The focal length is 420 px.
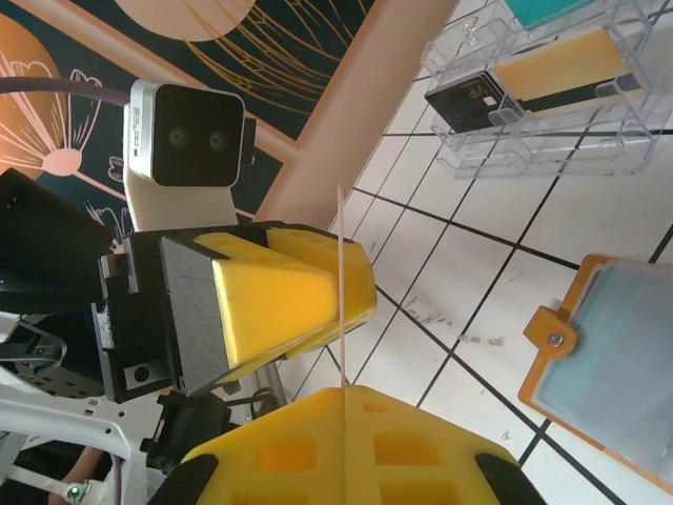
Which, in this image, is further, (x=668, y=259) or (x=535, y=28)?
(x=535, y=28)

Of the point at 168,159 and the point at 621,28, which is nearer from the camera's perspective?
the point at 168,159

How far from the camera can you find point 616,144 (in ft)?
0.93

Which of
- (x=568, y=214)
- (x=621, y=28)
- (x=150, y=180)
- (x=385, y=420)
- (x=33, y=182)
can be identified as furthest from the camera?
(x=568, y=214)

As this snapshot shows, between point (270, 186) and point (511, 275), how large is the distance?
1.586 ft

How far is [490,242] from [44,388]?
0.35 metres

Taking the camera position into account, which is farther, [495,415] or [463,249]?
[463,249]

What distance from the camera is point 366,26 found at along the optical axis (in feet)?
2.27

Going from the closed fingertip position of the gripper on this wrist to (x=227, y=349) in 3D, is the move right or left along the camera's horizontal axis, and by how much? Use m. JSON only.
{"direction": "left", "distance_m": 0.035}

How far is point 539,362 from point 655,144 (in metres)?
0.16

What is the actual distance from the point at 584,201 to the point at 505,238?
66 millimetres

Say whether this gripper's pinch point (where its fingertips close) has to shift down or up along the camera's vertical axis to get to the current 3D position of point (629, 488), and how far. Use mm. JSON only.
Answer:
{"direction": "down", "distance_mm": 76}

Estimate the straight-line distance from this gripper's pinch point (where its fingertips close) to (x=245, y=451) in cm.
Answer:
3.3

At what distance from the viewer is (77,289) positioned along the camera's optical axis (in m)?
0.21

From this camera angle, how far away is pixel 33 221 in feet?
0.65

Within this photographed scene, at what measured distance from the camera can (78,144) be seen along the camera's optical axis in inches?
24.25

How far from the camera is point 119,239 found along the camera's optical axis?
2.168 feet

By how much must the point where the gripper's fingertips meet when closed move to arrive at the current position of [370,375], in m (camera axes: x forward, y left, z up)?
(0.324, -0.033, -0.084)

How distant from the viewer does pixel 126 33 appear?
0.61 meters

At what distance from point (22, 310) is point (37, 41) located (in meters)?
0.56

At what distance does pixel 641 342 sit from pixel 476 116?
24.2 centimetres

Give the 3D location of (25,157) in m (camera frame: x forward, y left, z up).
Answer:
(0.602, 0.454, 0.146)

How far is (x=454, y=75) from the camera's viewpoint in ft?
1.22

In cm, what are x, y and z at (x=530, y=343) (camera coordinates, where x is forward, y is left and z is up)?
(27.7, -13.0, -5.8)

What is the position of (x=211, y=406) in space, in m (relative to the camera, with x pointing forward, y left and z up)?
(0.460, 0.138, -0.167)

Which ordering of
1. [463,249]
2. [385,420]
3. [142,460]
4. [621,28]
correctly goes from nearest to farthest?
[385,420], [621,28], [463,249], [142,460]

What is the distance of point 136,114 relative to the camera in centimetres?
16.9
